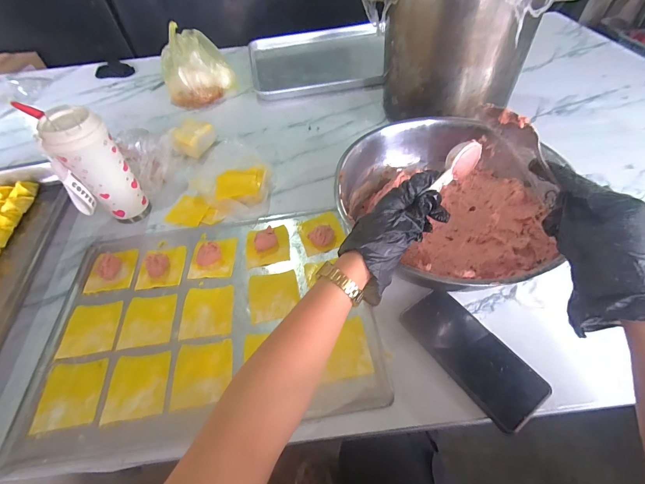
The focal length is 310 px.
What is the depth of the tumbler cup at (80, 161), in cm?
54.1
